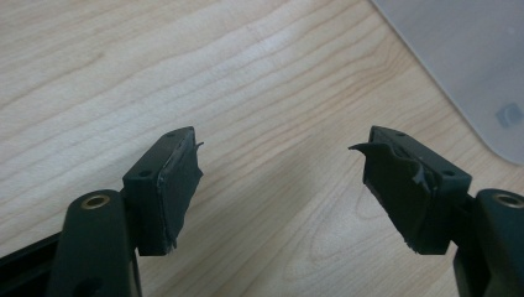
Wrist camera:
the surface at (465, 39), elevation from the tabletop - 0.0 inches
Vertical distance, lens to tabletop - 4.8 inches
